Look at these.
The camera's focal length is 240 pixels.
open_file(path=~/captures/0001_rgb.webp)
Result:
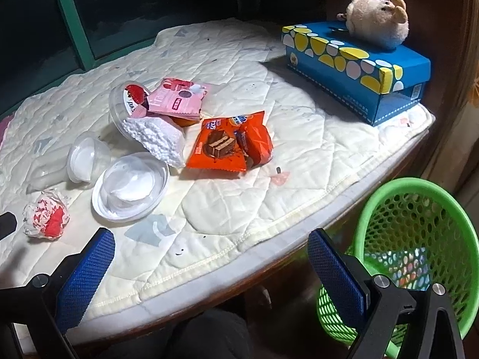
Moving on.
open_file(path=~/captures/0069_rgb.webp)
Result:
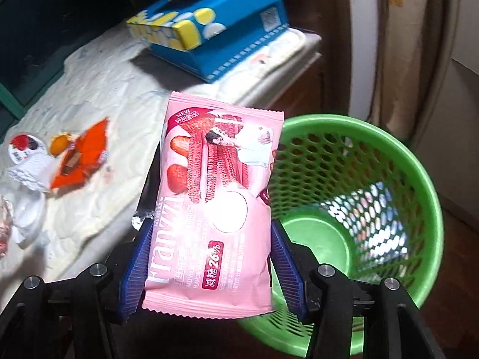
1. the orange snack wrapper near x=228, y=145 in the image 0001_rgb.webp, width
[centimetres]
9.0
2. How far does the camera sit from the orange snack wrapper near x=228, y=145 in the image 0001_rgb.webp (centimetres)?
27.2
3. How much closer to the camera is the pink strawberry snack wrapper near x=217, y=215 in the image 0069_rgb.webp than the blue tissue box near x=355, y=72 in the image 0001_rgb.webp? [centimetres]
13.9
